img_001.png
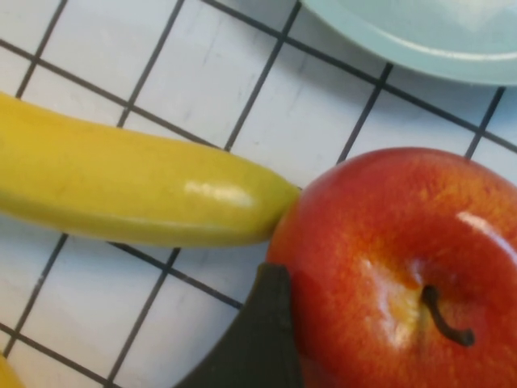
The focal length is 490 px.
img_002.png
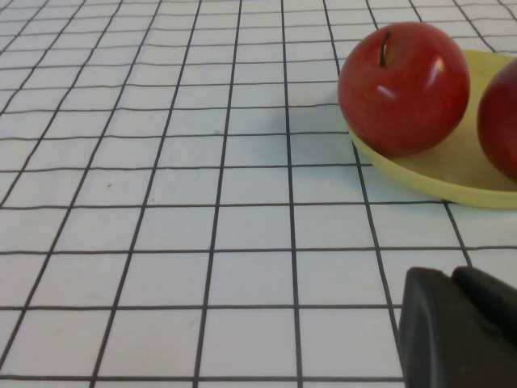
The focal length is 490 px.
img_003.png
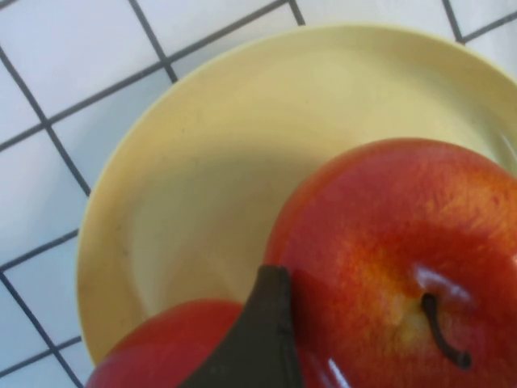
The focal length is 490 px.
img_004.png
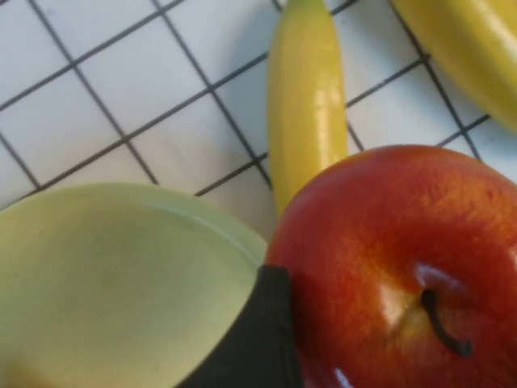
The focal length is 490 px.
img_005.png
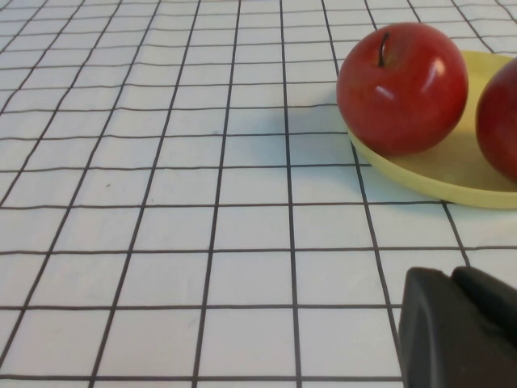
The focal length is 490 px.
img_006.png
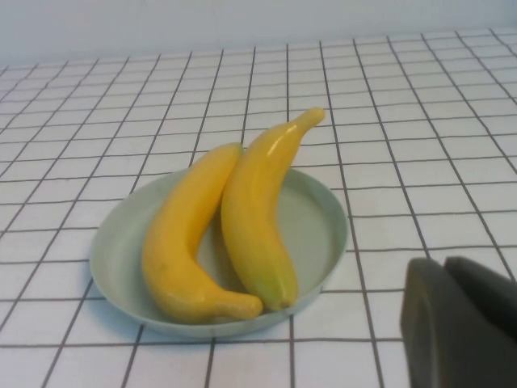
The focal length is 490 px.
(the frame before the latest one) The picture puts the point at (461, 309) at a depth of 8.8 centimeters.
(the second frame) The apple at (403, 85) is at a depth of 29.1 centimeters.
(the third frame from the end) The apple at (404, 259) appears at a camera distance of 9.9 centimeters.
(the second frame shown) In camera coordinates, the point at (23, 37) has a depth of 54.4 centimeters.
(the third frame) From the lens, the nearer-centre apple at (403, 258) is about 10.1 centimeters away.
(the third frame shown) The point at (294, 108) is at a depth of 18.9 centimeters.
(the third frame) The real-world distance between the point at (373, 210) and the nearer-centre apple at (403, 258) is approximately 1.2 centimeters.
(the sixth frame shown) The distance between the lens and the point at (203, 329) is 29.6 centimeters.
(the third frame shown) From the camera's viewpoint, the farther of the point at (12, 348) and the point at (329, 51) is the point at (12, 348).
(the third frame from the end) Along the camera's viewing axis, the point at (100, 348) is 26.2 centimeters out.
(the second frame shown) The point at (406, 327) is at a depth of 11.4 centimeters.
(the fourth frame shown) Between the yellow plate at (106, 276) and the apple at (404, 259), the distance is 19.3 centimeters.
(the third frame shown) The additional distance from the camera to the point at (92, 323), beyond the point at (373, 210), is 9.3 centimeters.
